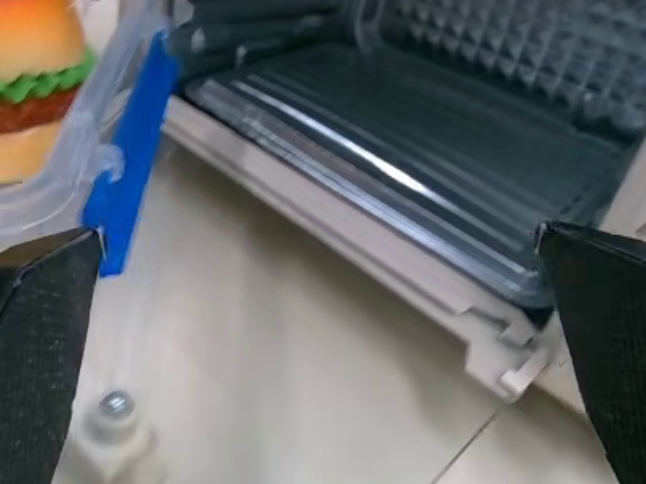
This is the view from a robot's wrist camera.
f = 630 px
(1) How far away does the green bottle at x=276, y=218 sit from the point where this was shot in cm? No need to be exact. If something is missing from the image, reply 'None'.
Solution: None
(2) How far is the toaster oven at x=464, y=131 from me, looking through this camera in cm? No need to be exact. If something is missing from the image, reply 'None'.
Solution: 37 cm
